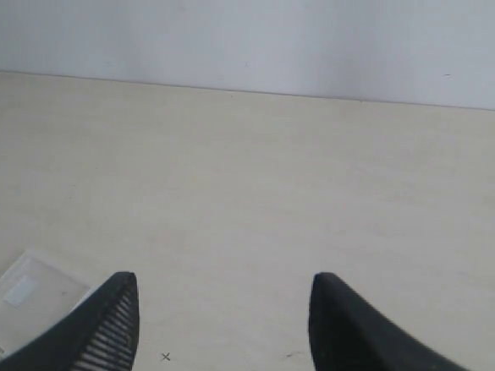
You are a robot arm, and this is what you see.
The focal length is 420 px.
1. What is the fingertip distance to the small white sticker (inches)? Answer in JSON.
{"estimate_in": 16.4}
